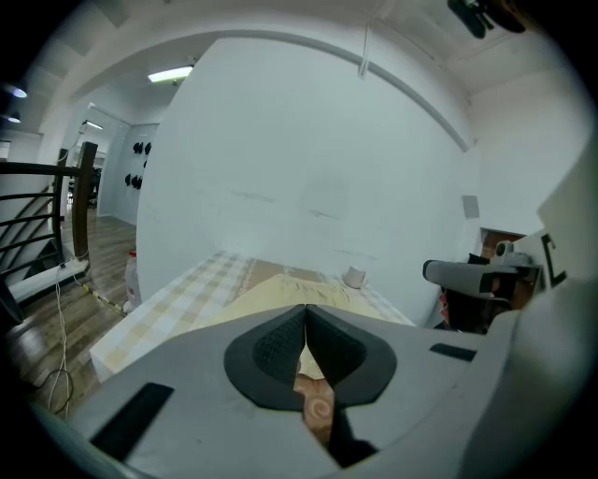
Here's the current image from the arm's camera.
Question: Need the closer of the spot at pixel (357, 320) and the point located at (272, 291) to the camera. Answer in a sentence.
Answer: Of the spot at pixel (357, 320) and the point located at (272, 291), nearest the camera position is the spot at pixel (357, 320).

Question: Compute the norm of the vector from the point located at (272, 291) to the spot at pixel (222, 224). [millimeters] Answer in a sentence.
Answer: A straight line from the point located at (272, 291) to the spot at pixel (222, 224) would be 396 millimetres long.

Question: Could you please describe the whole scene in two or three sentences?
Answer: A grey gripper with black fingertips points towards a table covered with a checked cloth, which stands against a large white wall. A pale yellowish sheet and a small whitish object lie on the table. To the left there is a dark railing, a wooden-looking floor with cables on it, and an opening into another lit area.

Question: Please report the distance between the lens and the spot at pixel (408, 296). [millimeters] Answer in a sentence.
Answer: The spot at pixel (408, 296) sits 840 millimetres from the camera.

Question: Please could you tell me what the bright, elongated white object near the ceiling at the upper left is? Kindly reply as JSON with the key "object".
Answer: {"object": "ceiling light"}

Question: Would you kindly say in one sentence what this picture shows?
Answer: It shows a wide-angle view from a gripper facing a cloth-covered table in front of a plain white wall.

Question: Please report the distance between the lens and the spot at pixel (304, 120). [millimeters] Answer in a sentence.
Answer: In this image, the depth of the spot at pixel (304, 120) is roughly 566 millimetres.

